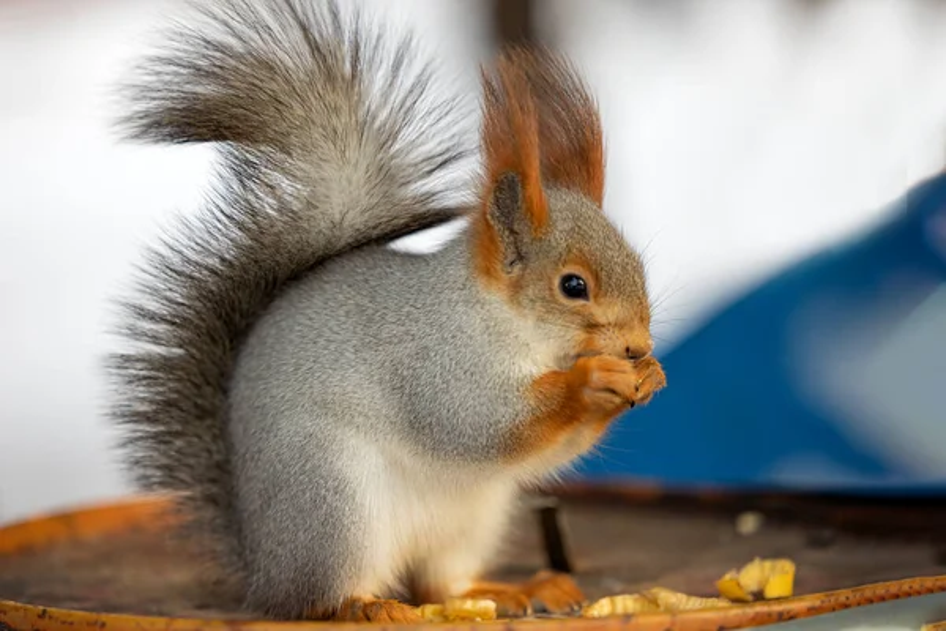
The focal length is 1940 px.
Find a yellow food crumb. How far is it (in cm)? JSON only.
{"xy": [650, 603], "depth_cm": 54.4}
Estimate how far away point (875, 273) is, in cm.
71.2
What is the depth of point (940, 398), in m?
0.673
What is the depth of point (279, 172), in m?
0.566
